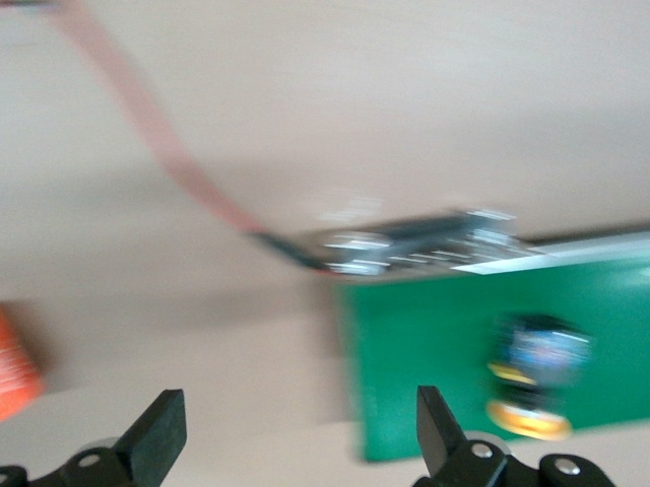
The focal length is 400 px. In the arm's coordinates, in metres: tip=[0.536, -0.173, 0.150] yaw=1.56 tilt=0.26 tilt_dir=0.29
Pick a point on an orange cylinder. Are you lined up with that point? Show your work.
Orange cylinder: at (21, 380)
Where the gripper would land: (298, 261)
Error right in the picture ≈ -0.218 m
Error up in the picture ≈ -0.080 m
Picture right, in the arm's axes = (cos(yaw), sin(yaw)) = (cos(1.56), sin(1.56)) = (0.011, 1.000)
Picture up, in the arm's axes = (-sin(yaw), cos(yaw)) = (-1.000, 0.011)
Move = error right × picture right + error up × picture up = -0.218 × (0.011, 1.000) + (-0.080) × (-1.000, 0.011) = (0.078, -0.219) m
New position = tip + move = (0.536, -0.173) + (0.078, -0.219) = (0.614, -0.392) m
Distance to move = √(0.078² + (-0.219)²) = 0.232 m
Lined up (within 0.02 m)? 0.232 ≥ 0.02, so no
